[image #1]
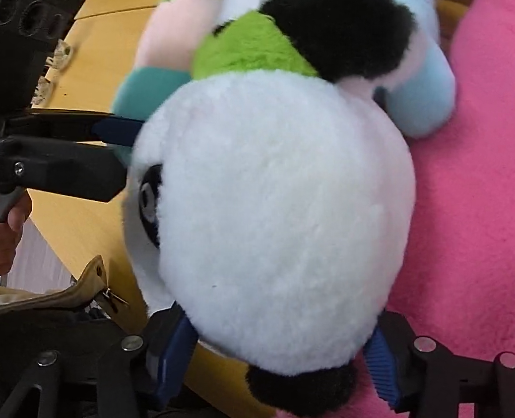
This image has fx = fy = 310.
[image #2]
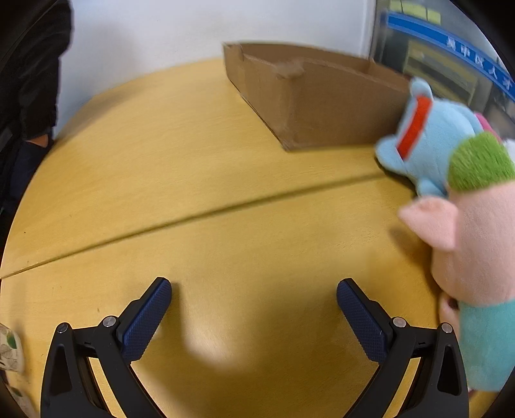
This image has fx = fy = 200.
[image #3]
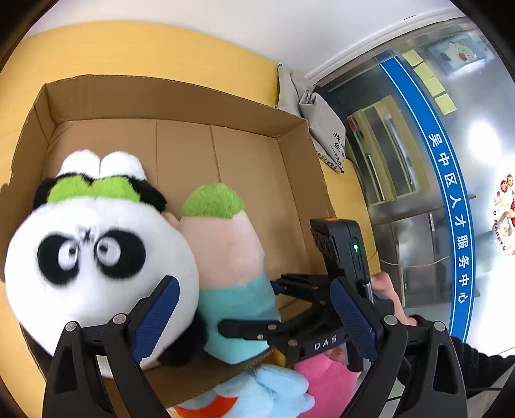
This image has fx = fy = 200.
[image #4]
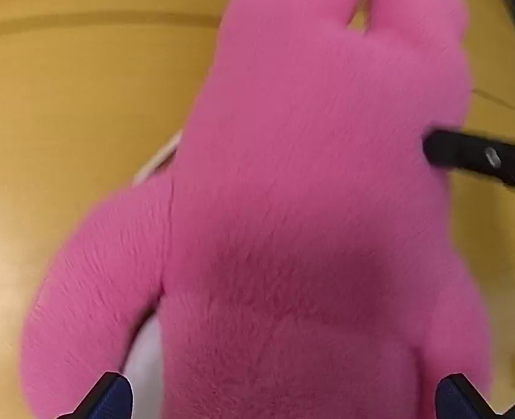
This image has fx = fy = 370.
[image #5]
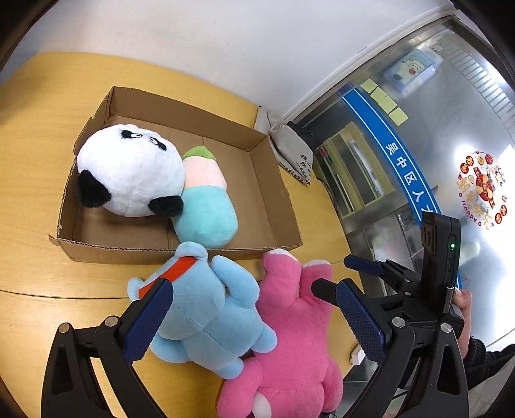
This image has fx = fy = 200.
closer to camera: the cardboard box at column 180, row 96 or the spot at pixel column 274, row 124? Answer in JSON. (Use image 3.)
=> {"estimate": "cardboard box at column 180, row 96"}
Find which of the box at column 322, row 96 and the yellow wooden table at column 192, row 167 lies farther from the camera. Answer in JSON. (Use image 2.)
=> {"estimate": "yellow wooden table"}
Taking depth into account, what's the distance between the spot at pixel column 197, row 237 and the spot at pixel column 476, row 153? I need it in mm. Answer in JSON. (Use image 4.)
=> {"estimate_mm": 136}
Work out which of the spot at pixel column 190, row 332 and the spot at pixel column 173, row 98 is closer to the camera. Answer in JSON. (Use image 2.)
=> {"estimate": "spot at pixel column 190, row 332"}
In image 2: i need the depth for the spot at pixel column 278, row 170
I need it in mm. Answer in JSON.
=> {"estimate_mm": 199}
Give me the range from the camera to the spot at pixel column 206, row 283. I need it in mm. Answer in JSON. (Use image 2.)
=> {"estimate_mm": 135}
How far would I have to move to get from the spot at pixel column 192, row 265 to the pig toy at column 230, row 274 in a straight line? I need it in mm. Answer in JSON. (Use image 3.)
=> {"estimate_mm": 37}
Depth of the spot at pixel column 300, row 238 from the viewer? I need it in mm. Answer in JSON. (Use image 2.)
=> {"estimate_mm": 156}
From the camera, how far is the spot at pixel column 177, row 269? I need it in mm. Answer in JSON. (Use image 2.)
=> {"estimate_mm": 139}
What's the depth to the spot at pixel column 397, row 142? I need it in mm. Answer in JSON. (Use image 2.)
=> {"estimate_mm": 172}
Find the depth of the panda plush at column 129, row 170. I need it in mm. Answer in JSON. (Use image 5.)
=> {"estimate_mm": 194}
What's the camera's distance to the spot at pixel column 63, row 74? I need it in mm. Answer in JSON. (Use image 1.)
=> {"estimate_mm": 455}
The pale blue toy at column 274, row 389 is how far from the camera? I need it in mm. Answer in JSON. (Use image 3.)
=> {"estimate_mm": 162}
